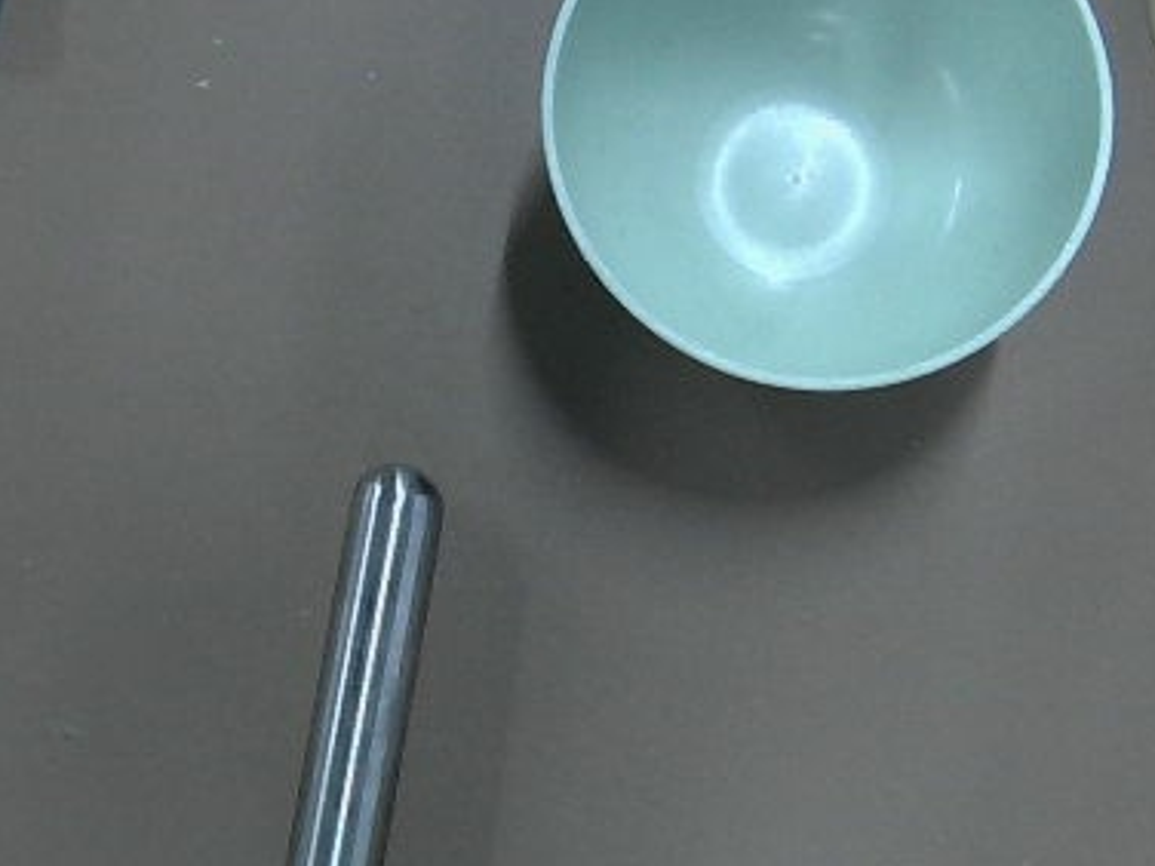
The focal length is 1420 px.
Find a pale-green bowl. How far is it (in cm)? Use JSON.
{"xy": [830, 87], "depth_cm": 37.7}
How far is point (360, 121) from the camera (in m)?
0.39
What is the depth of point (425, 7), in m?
0.39
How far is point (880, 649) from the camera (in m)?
0.38
